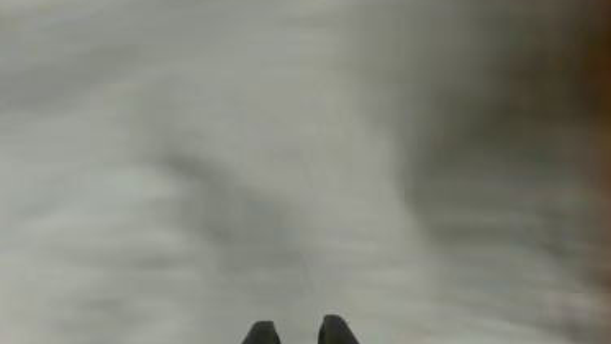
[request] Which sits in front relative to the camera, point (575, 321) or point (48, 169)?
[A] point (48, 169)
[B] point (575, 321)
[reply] [B] point (575, 321)
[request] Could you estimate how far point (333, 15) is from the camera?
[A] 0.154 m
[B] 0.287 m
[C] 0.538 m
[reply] [A] 0.154 m
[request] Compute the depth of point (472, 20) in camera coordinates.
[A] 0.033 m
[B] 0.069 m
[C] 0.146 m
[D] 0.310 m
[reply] [C] 0.146 m
